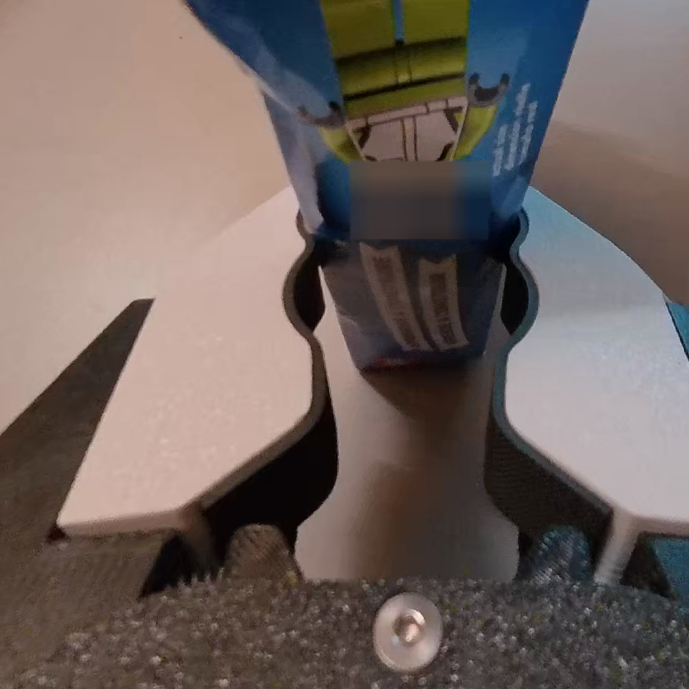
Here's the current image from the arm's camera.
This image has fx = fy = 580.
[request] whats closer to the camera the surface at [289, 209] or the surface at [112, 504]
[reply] The surface at [112, 504].
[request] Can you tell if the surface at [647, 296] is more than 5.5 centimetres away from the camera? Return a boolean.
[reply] True
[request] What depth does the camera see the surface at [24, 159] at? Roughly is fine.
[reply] Around 24 centimetres.
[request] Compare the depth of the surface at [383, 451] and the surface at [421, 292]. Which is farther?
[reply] The surface at [383, 451].
